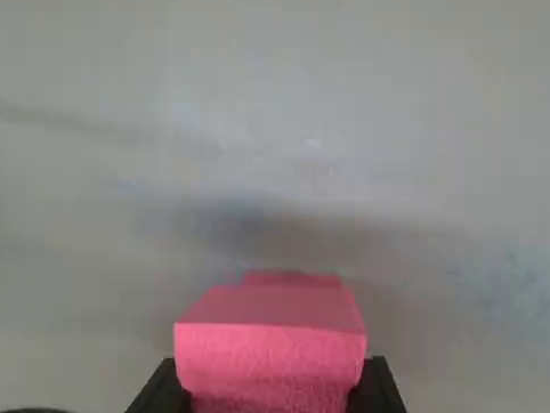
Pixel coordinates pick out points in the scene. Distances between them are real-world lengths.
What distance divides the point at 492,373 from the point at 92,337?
27.8 cm

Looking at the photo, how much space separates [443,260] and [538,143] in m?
0.100

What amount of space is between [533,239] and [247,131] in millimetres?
205

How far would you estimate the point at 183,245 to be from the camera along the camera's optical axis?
29.6cm

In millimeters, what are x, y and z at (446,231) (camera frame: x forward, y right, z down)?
(289, 115, 16)

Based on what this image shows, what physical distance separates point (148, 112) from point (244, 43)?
0.075 metres

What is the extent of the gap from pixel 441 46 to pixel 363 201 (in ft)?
0.363

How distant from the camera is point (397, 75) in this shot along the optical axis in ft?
0.934

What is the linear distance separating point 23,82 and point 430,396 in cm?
34.2

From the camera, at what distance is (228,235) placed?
0.294m

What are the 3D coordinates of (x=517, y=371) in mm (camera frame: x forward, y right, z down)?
(292, 171, 116)

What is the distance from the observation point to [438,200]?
288 mm

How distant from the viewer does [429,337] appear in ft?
0.962

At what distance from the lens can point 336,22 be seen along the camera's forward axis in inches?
11.19

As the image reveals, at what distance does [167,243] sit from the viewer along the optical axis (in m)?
0.296

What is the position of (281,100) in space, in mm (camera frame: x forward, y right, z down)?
(288, 4, -67)

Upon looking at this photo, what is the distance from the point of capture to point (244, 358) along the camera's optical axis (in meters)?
0.121

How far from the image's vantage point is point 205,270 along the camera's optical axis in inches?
11.66
